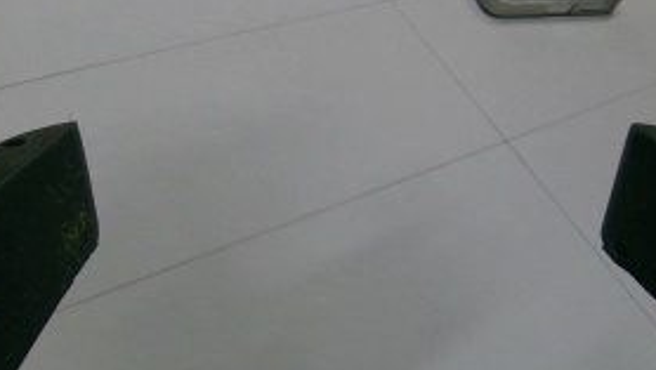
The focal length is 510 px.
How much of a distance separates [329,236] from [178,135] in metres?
0.067

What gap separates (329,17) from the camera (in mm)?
236

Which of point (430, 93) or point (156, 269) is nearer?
point (156, 269)

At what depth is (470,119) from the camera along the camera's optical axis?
215mm

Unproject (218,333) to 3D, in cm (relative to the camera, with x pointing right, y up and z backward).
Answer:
(-3.3, -4.4, -15.2)

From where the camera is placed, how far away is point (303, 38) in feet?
0.739

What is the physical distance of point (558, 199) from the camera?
0.199 meters

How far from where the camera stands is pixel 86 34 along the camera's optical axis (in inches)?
8.16

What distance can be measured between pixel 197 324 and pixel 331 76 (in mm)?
115

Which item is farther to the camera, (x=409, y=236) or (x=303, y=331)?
(x=409, y=236)

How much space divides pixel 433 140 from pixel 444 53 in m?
0.053

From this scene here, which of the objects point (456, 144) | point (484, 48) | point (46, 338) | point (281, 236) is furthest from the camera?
point (484, 48)

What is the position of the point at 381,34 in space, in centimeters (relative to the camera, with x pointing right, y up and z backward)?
(2.4, 6.9, -23.4)

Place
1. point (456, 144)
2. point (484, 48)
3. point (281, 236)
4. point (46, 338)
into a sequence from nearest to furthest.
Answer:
point (46, 338)
point (281, 236)
point (456, 144)
point (484, 48)

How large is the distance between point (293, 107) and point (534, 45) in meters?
0.126

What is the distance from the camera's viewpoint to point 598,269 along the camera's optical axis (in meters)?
0.185

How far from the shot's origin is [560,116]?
0.733ft

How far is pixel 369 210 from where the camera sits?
18.4cm

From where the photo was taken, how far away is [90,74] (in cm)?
19.6

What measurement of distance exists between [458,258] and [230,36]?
131 millimetres

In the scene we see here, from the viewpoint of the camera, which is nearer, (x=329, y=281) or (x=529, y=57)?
(x=329, y=281)

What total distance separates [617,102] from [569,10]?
59 millimetres

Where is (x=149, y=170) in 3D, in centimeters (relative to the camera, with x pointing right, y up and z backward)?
(-6.2, 0.5, -17.7)
